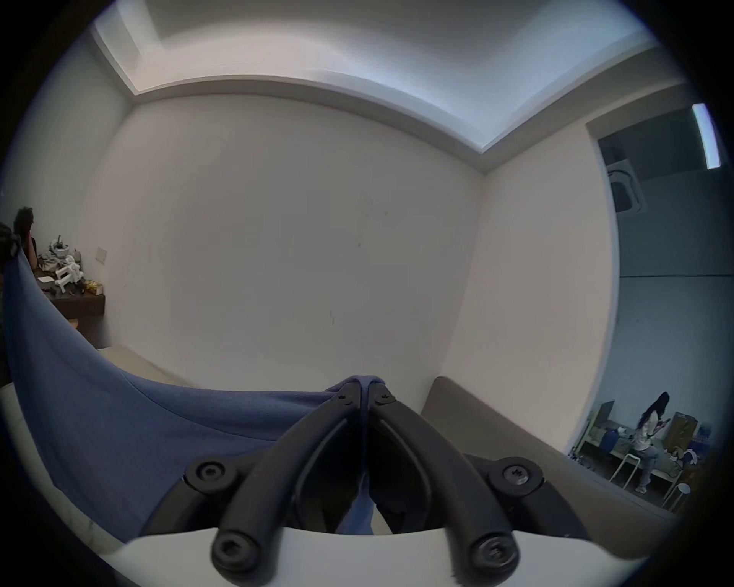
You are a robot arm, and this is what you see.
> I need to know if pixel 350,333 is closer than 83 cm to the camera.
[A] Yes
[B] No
[B] No
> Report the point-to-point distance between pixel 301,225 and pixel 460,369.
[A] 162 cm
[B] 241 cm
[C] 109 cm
[C] 109 cm
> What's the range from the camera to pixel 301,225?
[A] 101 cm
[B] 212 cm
[A] 101 cm
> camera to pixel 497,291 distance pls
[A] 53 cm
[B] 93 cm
[B] 93 cm
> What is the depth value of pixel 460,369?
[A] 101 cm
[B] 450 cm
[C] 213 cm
[A] 101 cm
